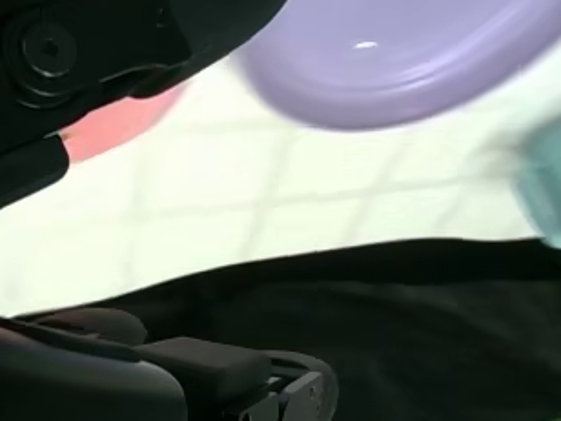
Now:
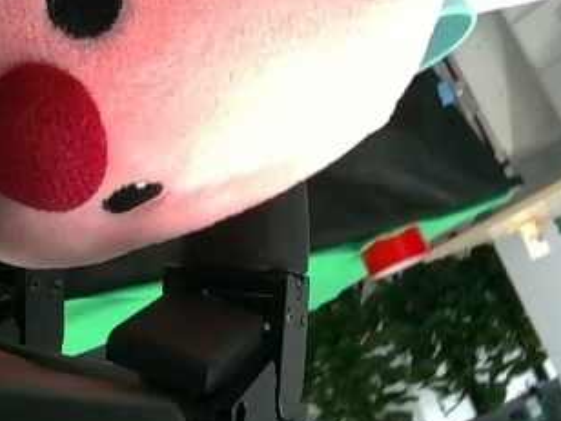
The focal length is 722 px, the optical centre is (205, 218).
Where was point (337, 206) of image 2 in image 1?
[518, 388]
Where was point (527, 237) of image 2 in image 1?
out of view
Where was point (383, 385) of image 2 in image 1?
out of view
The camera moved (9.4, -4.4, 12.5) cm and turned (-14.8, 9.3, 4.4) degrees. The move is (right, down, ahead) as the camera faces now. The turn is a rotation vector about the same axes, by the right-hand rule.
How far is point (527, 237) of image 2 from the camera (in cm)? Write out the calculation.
Same point in image 1: out of view, so can't triangulate
Depth by eye ≈ 237.2 cm
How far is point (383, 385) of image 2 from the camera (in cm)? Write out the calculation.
Same point in image 1: out of view, so can't triangulate
Depth by eye ≈ 472.9 cm
